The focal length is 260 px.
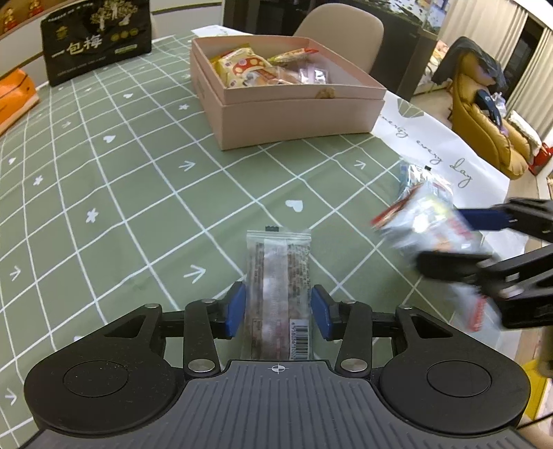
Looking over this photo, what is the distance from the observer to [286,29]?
167.5 cm

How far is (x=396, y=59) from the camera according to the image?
4.680 feet

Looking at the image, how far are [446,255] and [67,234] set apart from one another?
27.0 centimetres

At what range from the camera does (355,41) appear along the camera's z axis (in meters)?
0.753

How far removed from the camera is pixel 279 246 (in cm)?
17.2

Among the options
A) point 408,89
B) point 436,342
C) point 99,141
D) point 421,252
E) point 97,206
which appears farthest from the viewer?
point 408,89

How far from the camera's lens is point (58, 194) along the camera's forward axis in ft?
0.595

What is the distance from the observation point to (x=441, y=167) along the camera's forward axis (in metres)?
0.291

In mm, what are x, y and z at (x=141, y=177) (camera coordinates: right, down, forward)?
(-121, -46, 207)

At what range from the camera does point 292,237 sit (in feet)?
0.607

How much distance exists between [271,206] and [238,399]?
171 mm

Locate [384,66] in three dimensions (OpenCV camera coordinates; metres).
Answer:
(0.806, -1.209, 1.527)

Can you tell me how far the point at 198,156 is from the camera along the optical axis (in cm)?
23.1

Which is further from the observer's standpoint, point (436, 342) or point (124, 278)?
point (124, 278)

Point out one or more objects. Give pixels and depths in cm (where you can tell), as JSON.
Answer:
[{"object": "black gift bag", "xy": [97, 41], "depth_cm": 30.4}, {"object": "orange packet", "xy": [14, 97]}, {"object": "clear bar-shaped snack packet", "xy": [278, 290]}, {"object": "pink open box", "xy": [294, 107], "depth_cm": 22.9}]

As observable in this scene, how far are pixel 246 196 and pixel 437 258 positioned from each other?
0.496 feet

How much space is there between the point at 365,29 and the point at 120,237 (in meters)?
1.024

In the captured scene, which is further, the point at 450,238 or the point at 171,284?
the point at 171,284
